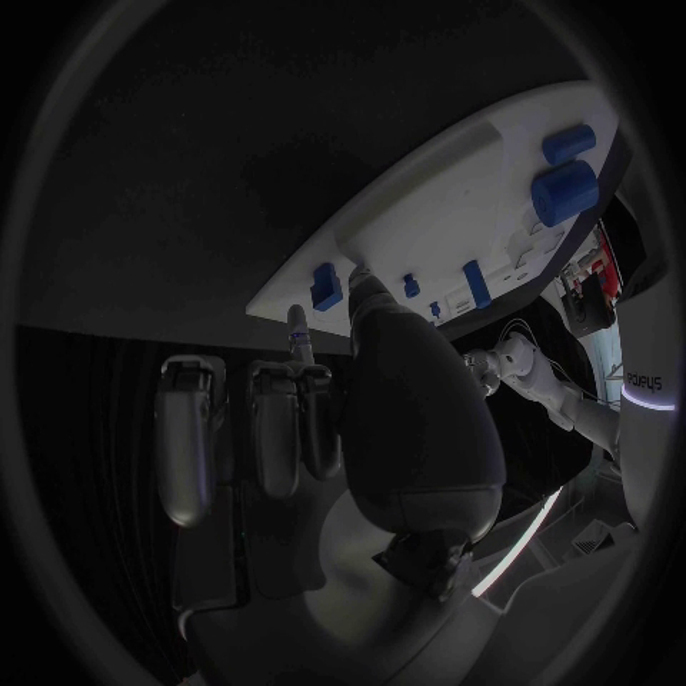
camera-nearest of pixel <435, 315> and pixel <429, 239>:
pixel <429, 239>
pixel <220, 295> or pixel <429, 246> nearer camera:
pixel <429, 246>
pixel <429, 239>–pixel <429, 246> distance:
8mm
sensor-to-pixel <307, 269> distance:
146mm
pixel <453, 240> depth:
127mm
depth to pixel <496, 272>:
220mm
